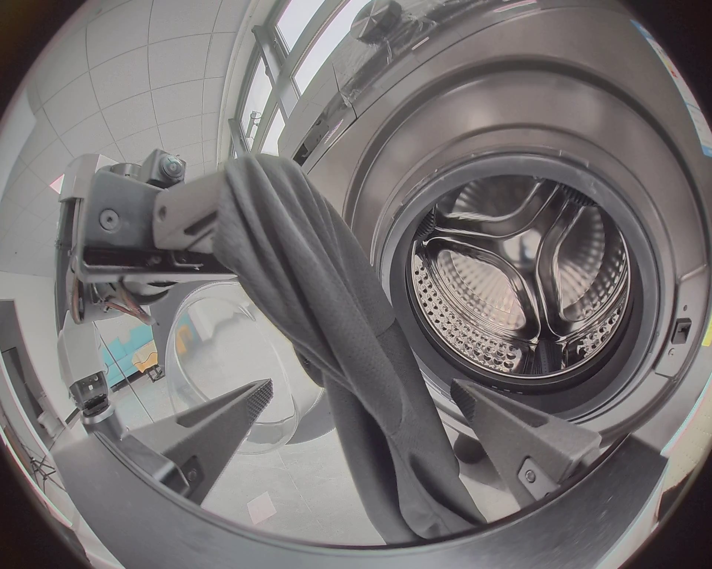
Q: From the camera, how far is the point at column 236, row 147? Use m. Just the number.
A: 2.081
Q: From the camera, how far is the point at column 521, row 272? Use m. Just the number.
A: 0.342
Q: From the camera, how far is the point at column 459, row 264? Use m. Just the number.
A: 0.468
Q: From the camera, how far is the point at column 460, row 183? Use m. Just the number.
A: 0.139
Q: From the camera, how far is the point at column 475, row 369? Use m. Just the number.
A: 0.279
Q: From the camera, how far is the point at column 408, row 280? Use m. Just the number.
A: 0.308
